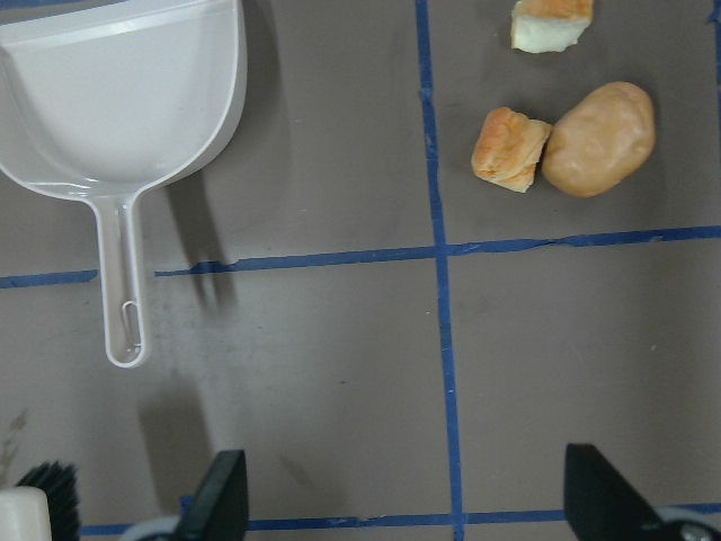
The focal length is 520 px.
Decreasing the gripper's distance from the handle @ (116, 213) requires a lateral move to the left.
Direction to move the gripper sideways, toward the white dustpan: left.
The vertical direction in the picture that takes the white dustpan to the handle is down.
